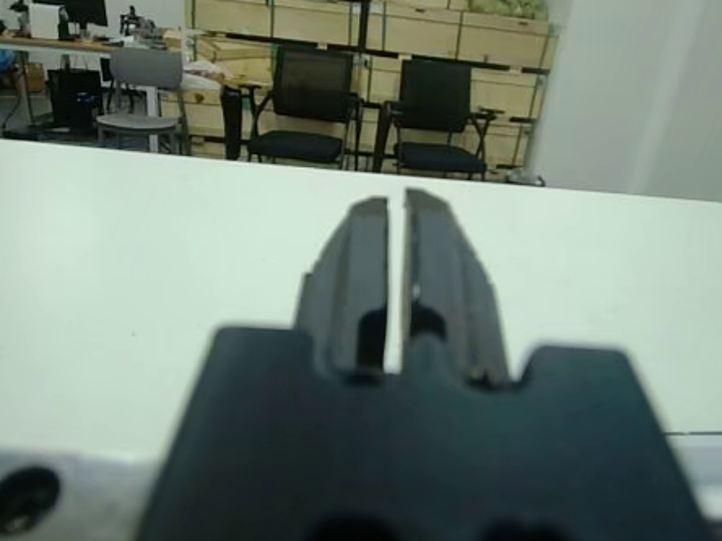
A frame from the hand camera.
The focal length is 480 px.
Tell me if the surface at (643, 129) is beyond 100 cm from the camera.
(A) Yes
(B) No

(A)

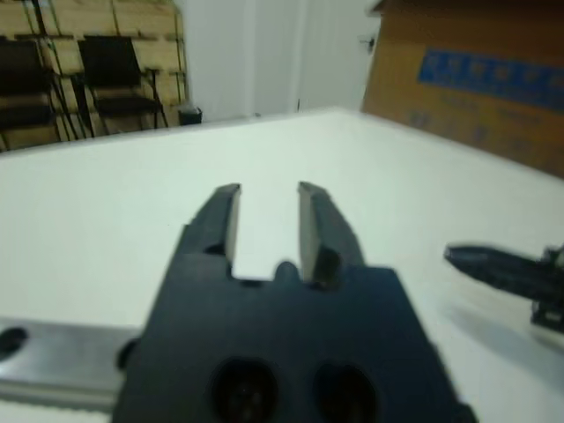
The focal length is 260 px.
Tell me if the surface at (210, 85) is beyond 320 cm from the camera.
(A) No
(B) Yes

(A)

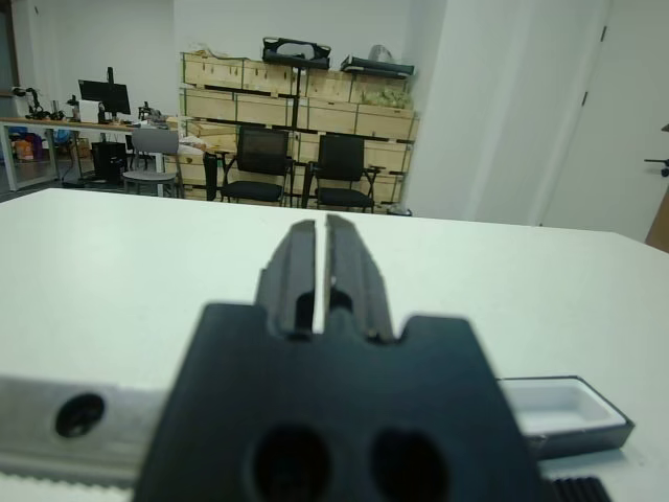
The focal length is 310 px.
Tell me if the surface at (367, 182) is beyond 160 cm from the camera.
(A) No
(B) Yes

(B)

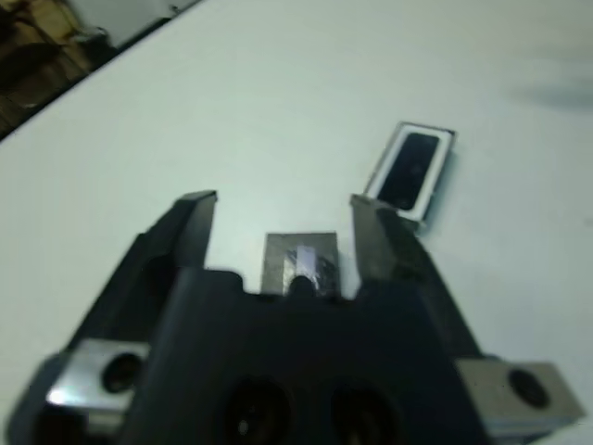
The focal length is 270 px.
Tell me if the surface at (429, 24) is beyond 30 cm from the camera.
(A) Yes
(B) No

(A)

